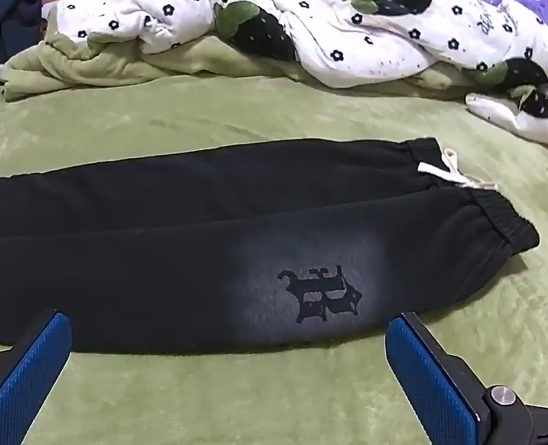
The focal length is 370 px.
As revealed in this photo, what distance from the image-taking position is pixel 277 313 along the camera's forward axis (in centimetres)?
30.7

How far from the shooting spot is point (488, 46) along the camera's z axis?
2.087 ft

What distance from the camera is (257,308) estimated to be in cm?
30.9

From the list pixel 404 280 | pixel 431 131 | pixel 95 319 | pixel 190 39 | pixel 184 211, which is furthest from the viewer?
pixel 190 39

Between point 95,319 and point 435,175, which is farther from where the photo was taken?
point 435,175

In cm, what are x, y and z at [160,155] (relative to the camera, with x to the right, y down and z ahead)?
(-16.8, -10.0, 52.7)

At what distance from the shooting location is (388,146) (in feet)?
1.731

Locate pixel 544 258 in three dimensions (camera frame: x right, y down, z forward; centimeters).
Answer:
(34.9, 4.8, 38.2)

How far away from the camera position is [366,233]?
368 millimetres

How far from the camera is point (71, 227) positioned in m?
0.404

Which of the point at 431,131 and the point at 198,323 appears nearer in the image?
the point at 198,323

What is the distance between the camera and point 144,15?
0.672 m

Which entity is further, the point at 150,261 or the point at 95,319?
the point at 150,261

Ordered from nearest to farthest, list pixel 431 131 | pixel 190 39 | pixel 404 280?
pixel 404 280 < pixel 431 131 < pixel 190 39

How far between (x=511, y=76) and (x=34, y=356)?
2.807 ft

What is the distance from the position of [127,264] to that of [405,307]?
0.861 ft

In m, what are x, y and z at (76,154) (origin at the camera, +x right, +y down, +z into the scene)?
(-0.315, -0.109, 0.528)

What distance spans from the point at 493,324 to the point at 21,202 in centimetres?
59.8

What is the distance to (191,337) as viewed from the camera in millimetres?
296

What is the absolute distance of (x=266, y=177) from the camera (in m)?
0.479

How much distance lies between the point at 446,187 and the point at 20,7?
1.180 m

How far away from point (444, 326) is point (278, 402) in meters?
0.173

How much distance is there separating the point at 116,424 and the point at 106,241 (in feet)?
0.610
